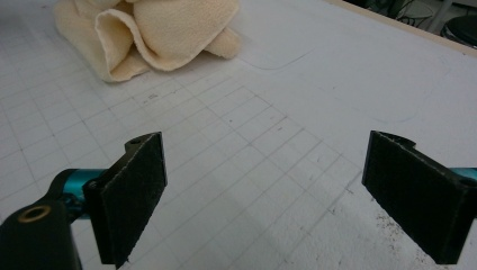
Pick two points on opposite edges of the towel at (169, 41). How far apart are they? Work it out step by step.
Actual size: about 20.5 cm
Opposite edges: (69, 41), (240, 41)
Size in pixels = 240 - 69 = 171 px
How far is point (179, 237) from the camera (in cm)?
15.4
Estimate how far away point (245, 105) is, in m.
0.236
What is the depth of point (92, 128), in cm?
20.9
